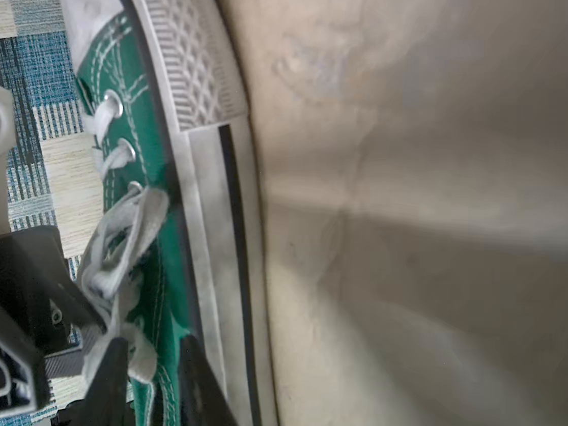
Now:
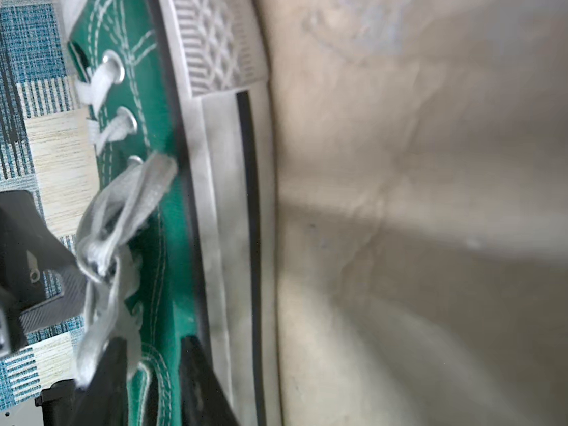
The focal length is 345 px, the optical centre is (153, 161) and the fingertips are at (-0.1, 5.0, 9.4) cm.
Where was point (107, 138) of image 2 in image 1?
[109, 166]
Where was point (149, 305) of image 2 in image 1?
[151, 320]
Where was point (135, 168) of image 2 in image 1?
[134, 195]
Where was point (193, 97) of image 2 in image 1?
[180, 131]
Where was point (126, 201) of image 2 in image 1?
[129, 233]
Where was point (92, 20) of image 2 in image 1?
[94, 64]
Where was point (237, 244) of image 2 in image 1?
[226, 260]
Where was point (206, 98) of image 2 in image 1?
[192, 133]
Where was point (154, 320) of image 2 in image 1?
[156, 334]
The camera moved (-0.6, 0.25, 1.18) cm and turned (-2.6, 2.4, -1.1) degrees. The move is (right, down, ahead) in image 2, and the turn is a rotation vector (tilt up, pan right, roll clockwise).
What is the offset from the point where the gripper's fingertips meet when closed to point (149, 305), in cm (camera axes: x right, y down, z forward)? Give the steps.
Same point in image 1: (151, 320)
Lens distortion: small
Corrected for the turn = (151, 320) rotated by (2.6, -2.4, 1.1) degrees = (134, 301)
Parallax in x = 134 − 149 = -15 px
Pixels from centre = 134 − 153 = -19 px
Depth = (focal length × move right − pixels from centre × move ahead) / parallax = (345 × (-0.6) − (-19) × 1.18) / (-15) = (-207 − (-22.42)) / (-15) = -184.58 / (-15) = 12.3 cm
Right of the camera ≈ -0.1 cm
Down from the camera ≈ 4.8 cm
From the fingertips = (right, down, depth) − fingertips = (-0.1, 4.8, 12.3) − (-0.1, 5.0, 9.4) = (0.0, -0.2, 2.9) cm
Between the fingers? no
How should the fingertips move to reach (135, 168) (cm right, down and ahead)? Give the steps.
Same point in image 1: (134, 195)
Lens distortion: small
Corrected for the turn = (134, 195) rotated by (2.6, -2.4, 1.1) degrees = (119, 179)
Parallax in x = 119 − 135 = -16 px
Pixels from centre = 119 − 153 = -34 px
Depth = (focal length × move right − pixels from centre × move ahead) / parallax = (345 × (-0.6) − (-34) × 1.18) / (-16) = (-207 − (-40.12)) / (-16) = -166.88 / (-16) = 10.4 cm
Right of the camera = (x − centre x) × depth / focal length = (135 − 153) × 10.4 / 345 = -0.5 cm
Down from the camera = (y − centre y) × depth / focal length = (168 − 161) × 10.4 / 345 = 0.2 cm
From the fingertips = (right, down, depth) − fingertips = (-0.5, 0.2, 10.4) − (-0.1, 5.0, 9.4) = (-0.4, -4.8, 1.0) cm
Between the fingers? no
